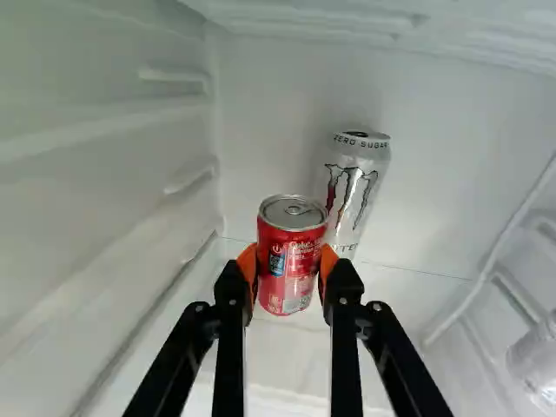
### the depth at the upright red drink can at x=293, y=252?
[a] 14.2 centimetres [b] 8.2 centimetres
[a]

### Measure the straight-line distance from the taller silver can at x=355, y=188 to the upright red drink can at x=293, y=252.
[a] 9.4 centimetres [b] 17.8 centimetres [c] 33.7 centimetres
[a]

### Give me the range from the camera to pixel x=466, y=247.
[a] 55.9 centimetres [b] 38.4 centimetres [c] 26.4 centimetres [d] 81.3 centimetres
[c]

### Judging by depth only, is pixel x=77, y=248 nearer to the viewer than the taller silver can at x=355, y=188?
[a] No [b] Yes
[b]

### From this vantage point, how far off is pixel x=294, y=297?
[a] 16.9 centimetres [b] 7.8 centimetres [c] 1.7 centimetres [d] 3.6 centimetres
[a]

